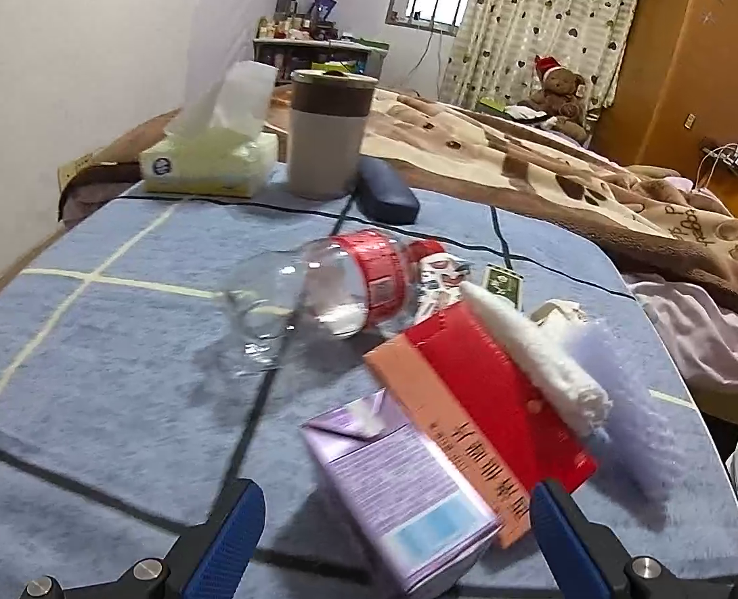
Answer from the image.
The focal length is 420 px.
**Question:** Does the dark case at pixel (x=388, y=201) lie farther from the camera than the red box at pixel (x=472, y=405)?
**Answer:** yes

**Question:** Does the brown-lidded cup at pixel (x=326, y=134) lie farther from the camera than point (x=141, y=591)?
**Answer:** yes

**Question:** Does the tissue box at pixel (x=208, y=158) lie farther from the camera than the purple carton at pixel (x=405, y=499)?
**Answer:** yes

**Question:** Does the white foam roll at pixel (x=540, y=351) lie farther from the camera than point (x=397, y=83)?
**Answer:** no

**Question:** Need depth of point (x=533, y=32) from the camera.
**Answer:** 210.9 cm

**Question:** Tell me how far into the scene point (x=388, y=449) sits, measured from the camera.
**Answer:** 13.2 cm

